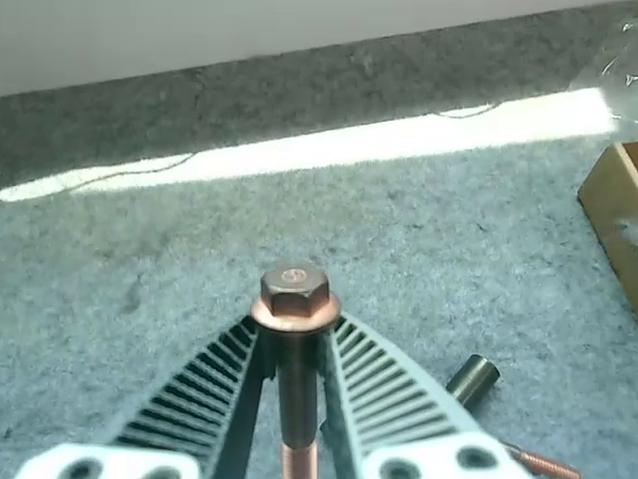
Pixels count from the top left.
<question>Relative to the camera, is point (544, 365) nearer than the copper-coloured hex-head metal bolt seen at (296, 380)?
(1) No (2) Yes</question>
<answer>1</answer>
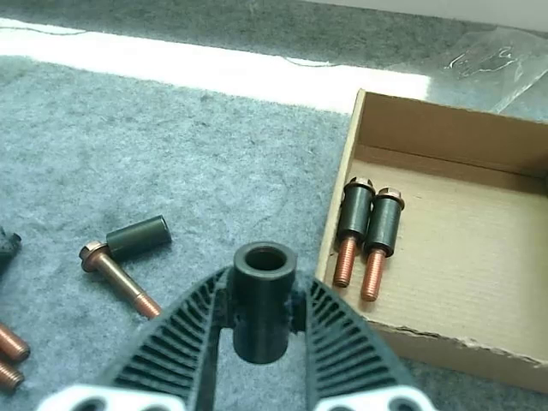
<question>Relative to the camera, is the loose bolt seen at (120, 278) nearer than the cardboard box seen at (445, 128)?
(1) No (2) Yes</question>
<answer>2</answer>
